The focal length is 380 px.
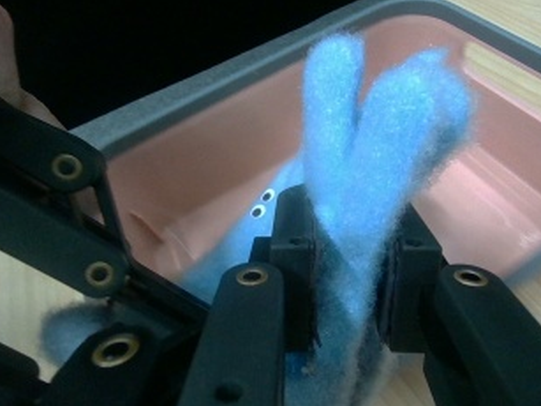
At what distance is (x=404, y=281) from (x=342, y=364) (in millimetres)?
26

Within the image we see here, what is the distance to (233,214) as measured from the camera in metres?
0.293

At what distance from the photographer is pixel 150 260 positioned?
278 millimetres

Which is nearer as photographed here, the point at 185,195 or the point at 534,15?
the point at 185,195

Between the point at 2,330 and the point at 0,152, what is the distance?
0.271 m

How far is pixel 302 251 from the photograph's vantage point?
65 millimetres

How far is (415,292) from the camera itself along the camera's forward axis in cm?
6.7

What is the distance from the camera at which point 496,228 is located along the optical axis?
0.236 meters

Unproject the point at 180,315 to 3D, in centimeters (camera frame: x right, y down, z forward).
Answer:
(-1.9, 2.4, 8.5)

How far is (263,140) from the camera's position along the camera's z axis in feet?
0.942

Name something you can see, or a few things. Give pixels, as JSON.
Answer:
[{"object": "cloth", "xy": [369, 122]}]

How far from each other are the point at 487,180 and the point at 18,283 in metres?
0.355

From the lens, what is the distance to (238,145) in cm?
28.0

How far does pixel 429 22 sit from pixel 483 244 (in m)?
0.155

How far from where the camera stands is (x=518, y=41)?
0.207 m

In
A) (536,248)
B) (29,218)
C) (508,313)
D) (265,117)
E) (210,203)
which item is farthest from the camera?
(210,203)

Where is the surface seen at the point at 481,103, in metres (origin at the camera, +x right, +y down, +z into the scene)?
(0.146, -0.069, 0.252)

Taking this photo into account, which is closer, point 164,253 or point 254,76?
point 254,76
